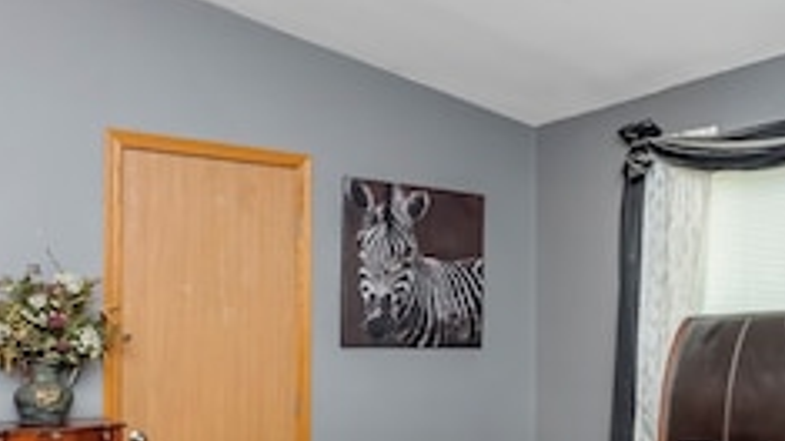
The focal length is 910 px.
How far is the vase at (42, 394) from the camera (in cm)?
309.8
